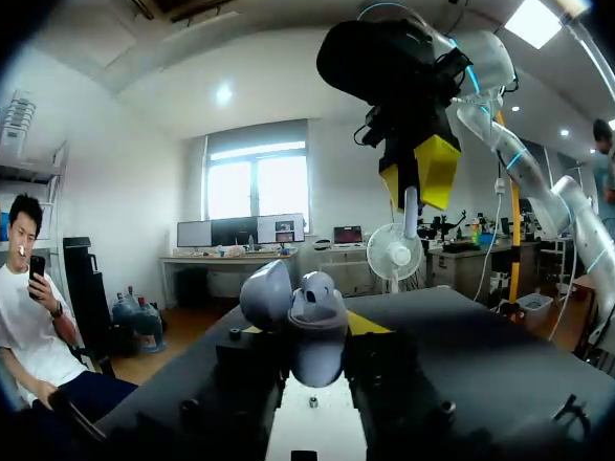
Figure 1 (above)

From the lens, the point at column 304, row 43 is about 5 feet away.
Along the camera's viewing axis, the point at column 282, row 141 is 10 feet out.
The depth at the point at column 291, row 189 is 10 feet.
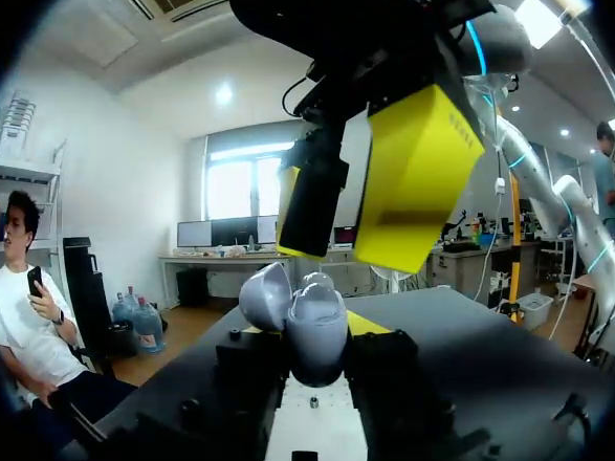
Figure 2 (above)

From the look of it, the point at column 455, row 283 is 4 feet from the camera.
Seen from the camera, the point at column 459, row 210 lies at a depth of 8 feet.
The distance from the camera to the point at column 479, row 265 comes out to 4 feet.
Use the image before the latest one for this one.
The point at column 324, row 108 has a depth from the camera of 8 feet.
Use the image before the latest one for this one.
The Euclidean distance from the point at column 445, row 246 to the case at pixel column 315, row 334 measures 6 feet.
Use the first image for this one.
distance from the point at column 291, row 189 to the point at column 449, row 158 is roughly 10 feet
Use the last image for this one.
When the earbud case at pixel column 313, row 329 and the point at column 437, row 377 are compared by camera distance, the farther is the point at column 437, row 377.
